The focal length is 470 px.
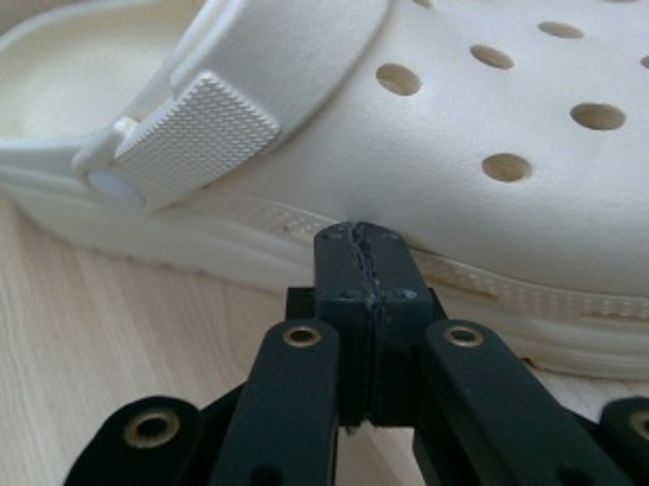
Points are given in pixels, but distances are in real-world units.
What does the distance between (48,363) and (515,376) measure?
0.514 feet

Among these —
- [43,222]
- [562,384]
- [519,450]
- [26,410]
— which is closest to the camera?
[519,450]

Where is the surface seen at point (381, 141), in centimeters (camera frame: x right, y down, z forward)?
(1.3, -2.3, 10.6)

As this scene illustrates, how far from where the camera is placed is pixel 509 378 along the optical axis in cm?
6.3

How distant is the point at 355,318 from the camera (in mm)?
78

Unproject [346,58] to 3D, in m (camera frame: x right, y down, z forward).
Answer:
(0.005, -0.040, 0.100)

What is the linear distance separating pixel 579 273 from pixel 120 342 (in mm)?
140

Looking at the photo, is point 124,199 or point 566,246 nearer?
point 566,246

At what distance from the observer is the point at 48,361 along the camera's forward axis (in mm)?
159

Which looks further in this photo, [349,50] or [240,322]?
[240,322]

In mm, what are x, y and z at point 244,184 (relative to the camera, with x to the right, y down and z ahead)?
(-22, -16, 125)

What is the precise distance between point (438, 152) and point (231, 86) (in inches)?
1.85

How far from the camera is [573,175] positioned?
0.266 feet

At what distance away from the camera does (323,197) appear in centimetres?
10.0

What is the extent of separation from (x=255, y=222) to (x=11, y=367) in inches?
4.39

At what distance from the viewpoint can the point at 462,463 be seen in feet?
0.219

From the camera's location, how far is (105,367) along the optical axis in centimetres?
15.4

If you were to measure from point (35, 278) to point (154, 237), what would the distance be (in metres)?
0.061

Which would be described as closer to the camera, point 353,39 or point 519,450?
point 519,450

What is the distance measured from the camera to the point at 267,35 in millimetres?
96

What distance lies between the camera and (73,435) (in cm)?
14.5

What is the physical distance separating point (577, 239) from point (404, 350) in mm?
44

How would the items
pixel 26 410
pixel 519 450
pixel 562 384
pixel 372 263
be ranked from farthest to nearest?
pixel 26 410 > pixel 562 384 > pixel 372 263 > pixel 519 450
